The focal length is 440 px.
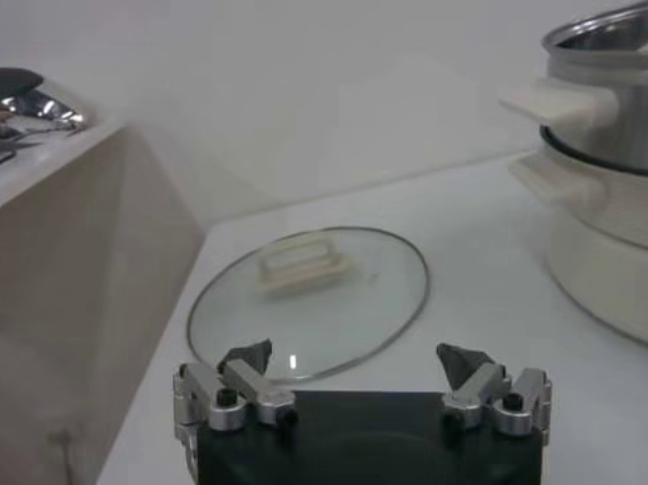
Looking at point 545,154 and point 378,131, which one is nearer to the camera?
point 545,154

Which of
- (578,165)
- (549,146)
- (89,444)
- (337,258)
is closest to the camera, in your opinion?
(578,165)

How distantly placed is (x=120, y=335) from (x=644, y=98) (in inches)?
34.47

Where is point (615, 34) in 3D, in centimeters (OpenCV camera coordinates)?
(27.1, -19.3, 38.9)

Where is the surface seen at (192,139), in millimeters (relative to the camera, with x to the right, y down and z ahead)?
(-204, -160, 680)

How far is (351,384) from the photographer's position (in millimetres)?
373

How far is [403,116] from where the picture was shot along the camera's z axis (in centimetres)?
66.9

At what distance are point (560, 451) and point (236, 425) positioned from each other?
24.3 centimetres

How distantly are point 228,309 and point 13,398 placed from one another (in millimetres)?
721

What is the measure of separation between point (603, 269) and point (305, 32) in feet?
1.61

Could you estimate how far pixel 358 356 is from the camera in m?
0.40

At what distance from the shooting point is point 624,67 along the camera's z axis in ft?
0.81

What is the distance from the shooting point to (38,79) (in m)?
0.59

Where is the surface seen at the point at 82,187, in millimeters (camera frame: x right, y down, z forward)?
(-388, -88, 710)

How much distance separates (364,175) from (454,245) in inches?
9.67

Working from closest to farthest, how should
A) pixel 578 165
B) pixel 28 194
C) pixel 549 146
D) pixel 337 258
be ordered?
pixel 578 165 → pixel 549 146 → pixel 337 258 → pixel 28 194

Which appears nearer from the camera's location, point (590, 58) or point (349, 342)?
point (590, 58)

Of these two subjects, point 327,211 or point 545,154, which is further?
point 327,211

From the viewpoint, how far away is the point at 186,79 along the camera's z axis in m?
0.64

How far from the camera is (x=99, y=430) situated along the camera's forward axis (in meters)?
0.97

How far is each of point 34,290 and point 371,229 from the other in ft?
2.06

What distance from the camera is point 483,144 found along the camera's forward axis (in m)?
0.69

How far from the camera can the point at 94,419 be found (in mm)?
953
